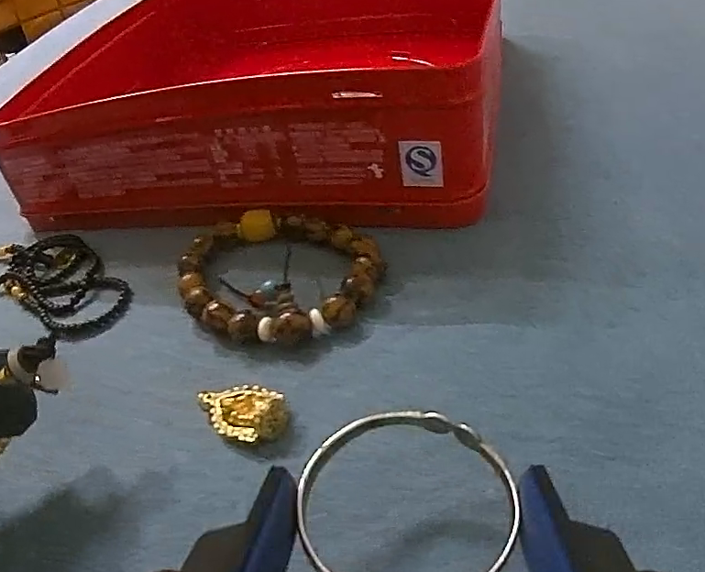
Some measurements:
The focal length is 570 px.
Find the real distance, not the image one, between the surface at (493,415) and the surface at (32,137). 9.0 in
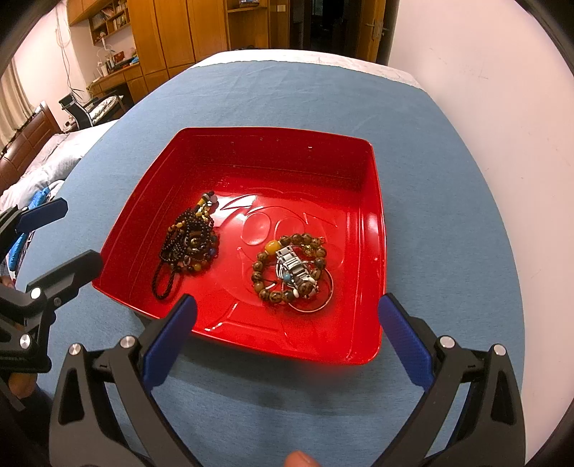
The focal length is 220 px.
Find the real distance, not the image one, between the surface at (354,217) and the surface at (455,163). 12.0 in
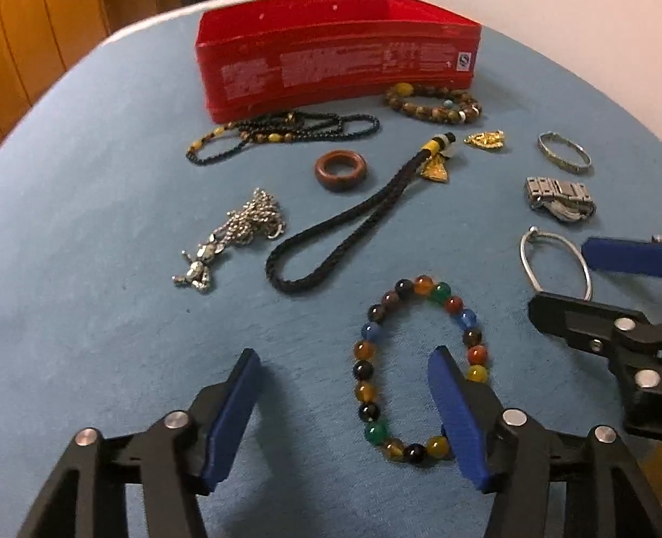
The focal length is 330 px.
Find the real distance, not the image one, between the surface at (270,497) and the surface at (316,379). 1.8 in
